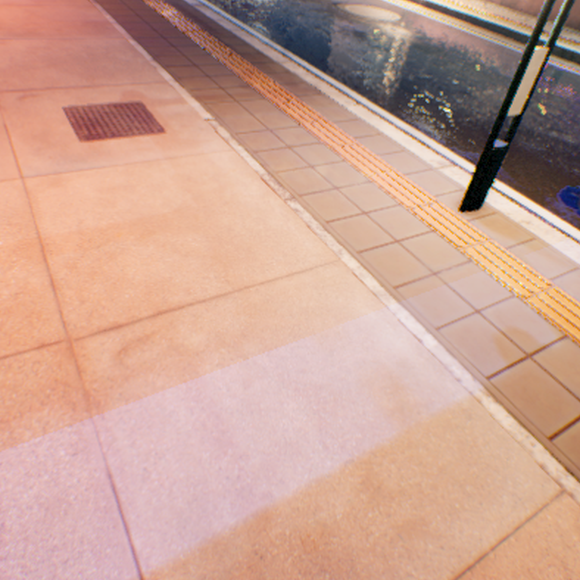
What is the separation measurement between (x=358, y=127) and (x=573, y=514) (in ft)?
11.5

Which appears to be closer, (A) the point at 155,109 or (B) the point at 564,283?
(B) the point at 564,283

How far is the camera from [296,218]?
309cm

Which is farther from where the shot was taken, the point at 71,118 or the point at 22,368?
the point at 71,118

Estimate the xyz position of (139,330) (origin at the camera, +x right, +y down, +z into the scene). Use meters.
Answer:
(-0.70, 0.18, 2.23)

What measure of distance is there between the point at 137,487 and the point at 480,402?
148cm

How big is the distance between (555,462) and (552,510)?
0.21 m

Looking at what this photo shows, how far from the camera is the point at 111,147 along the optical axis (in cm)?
345

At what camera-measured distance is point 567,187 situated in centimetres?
448

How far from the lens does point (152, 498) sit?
1.70 m

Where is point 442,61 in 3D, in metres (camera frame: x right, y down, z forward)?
(2.52, -3.81, 7.45)

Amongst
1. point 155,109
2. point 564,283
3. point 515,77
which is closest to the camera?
point 515,77

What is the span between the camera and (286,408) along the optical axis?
2033mm

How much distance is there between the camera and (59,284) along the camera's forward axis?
93.3 inches

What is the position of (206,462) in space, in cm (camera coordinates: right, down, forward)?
(-31, 63, 182)

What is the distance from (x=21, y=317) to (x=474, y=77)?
7.16 meters

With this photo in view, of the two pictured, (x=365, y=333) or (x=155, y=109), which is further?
(x=155, y=109)

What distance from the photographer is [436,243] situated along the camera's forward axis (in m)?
3.09

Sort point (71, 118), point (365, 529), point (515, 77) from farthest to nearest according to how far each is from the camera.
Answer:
point (71, 118) > point (515, 77) > point (365, 529)

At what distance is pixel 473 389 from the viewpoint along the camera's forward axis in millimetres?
2240

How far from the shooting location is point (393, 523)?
1.76 m

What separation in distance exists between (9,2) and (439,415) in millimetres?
7303

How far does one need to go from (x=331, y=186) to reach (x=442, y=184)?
0.95m
